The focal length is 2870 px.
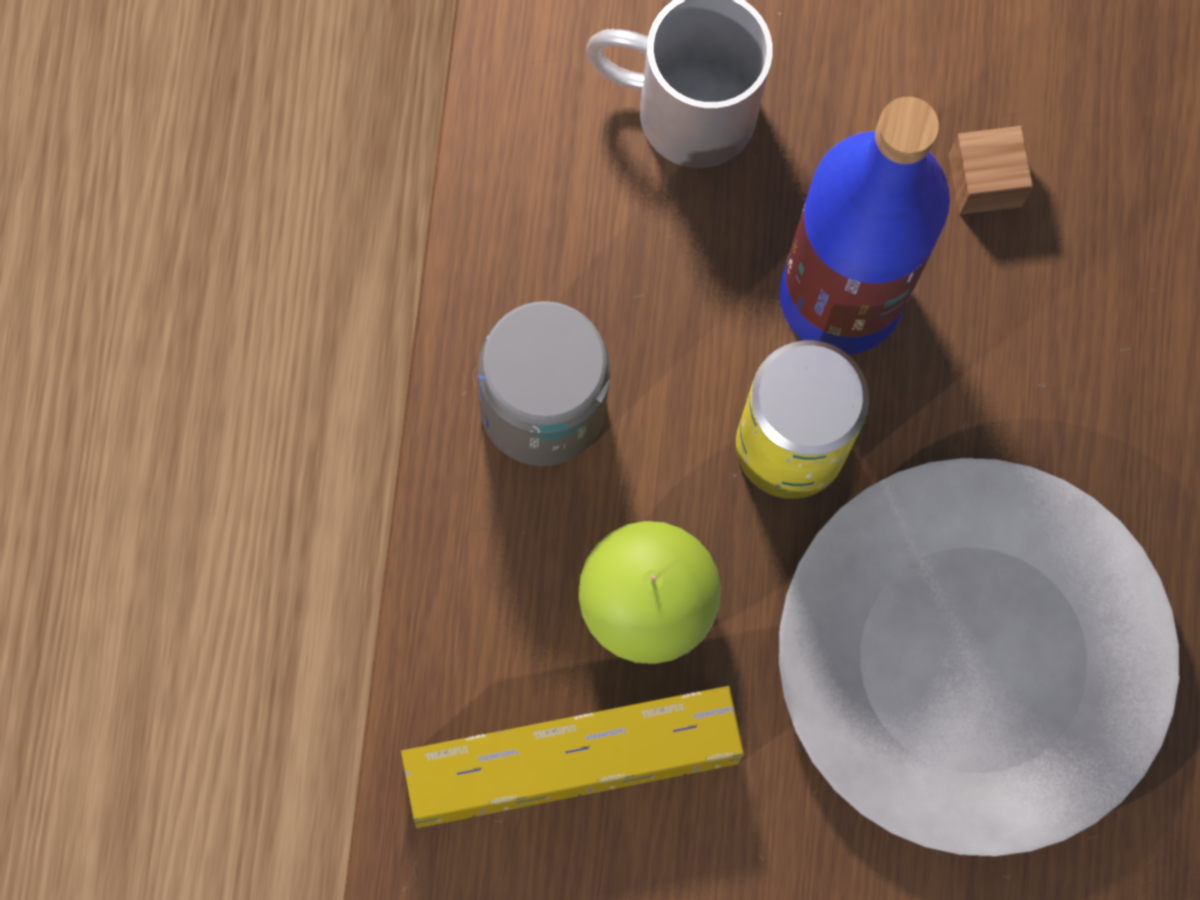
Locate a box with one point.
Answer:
(572, 757)

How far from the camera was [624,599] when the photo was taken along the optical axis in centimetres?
162.2

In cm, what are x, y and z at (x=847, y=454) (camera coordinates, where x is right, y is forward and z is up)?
(14.3, 165.7, -0.3)

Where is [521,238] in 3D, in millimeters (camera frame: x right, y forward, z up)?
(-48, 1745, 129)

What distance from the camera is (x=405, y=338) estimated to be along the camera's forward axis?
8.450ft

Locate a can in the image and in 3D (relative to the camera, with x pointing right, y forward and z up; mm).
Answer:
(801, 419), at (112, 1598, 17)

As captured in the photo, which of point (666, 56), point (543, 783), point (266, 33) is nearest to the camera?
point (543, 783)

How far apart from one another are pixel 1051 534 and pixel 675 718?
256 mm

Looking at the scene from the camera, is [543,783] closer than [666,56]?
Yes

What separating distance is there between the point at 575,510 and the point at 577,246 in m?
0.164

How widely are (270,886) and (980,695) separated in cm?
95.3

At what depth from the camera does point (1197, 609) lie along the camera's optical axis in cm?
170.4

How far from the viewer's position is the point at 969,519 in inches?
67.04

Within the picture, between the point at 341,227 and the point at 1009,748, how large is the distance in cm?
110.1

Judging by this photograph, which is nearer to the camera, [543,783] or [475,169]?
[543,783]

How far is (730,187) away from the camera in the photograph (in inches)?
69.15

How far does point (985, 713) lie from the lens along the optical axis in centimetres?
168.2

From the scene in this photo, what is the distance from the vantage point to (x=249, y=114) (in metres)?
2.620

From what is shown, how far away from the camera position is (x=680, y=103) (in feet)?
5.450
